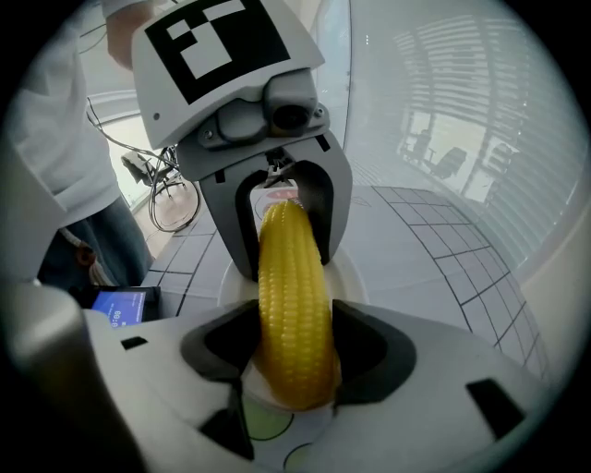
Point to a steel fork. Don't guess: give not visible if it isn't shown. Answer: not visible
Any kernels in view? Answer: yes
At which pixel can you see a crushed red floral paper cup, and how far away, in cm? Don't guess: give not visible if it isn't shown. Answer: not visible
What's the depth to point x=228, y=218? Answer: about 8.8 centimeters
